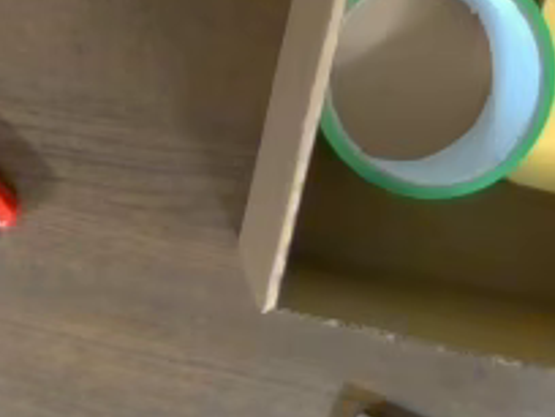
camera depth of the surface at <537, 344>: 12.6 in.
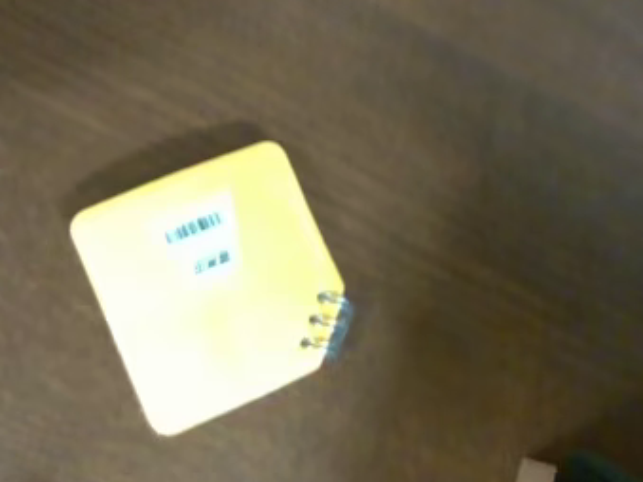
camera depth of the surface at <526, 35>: 10.9 in.
